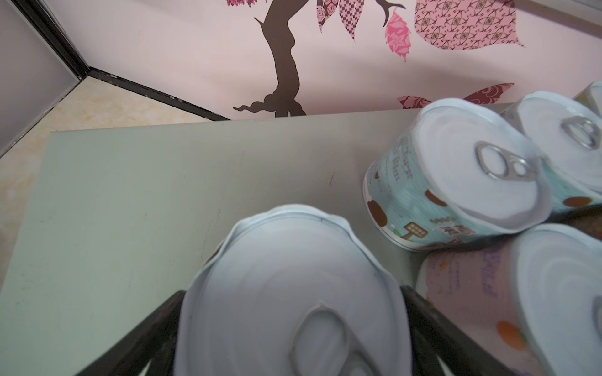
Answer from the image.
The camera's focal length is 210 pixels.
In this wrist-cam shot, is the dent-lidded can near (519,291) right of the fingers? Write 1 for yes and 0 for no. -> 1
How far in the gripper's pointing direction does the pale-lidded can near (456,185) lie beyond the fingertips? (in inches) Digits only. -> 1.1
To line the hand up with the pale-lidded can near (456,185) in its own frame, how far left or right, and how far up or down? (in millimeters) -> 82 right, then 38 up
